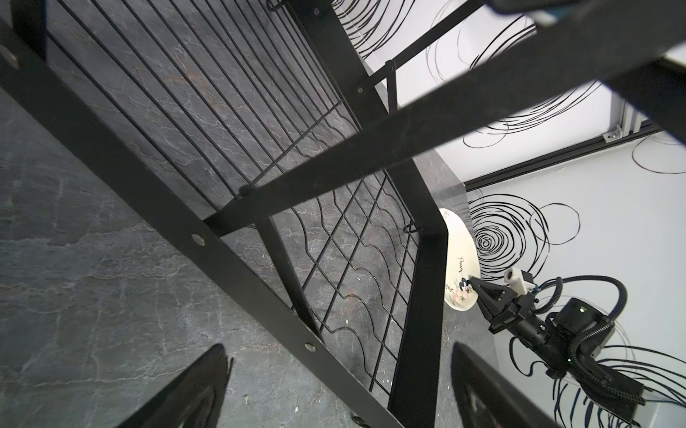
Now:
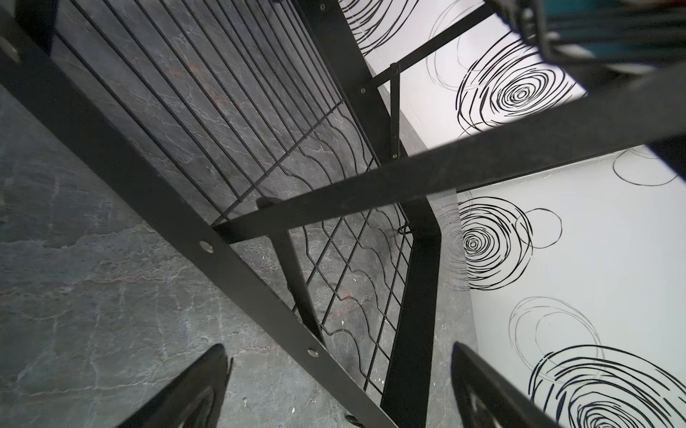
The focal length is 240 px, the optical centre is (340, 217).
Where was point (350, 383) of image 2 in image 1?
[351, 380]
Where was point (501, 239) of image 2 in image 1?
[516, 237]
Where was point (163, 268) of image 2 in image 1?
[162, 265]
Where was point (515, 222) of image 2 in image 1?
[529, 218]
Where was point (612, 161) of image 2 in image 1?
[631, 150]
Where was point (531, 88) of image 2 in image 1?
hidden
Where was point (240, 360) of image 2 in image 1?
[241, 357]
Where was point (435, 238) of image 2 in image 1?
[442, 235]
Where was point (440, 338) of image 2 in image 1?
[452, 339]
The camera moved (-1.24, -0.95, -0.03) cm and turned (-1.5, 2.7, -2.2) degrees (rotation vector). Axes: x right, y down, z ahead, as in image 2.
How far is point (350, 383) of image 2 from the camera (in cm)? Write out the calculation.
In image 1: (351, 380)
Lens distortion: small, but non-square pixels can throw off triangulation
Depth by eye ≈ 17.1 cm
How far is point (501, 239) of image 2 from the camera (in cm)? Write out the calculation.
In image 1: (516, 237)
Lens distortion: small
Corrected for the turn = (516, 237) rotated by (1.5, -2.7, 2.2) degrees = (498, 236)
Disparity in x = 498 − 501 = -3 px, too small to triangulate
Depth by eye ≈ 79.8 cm
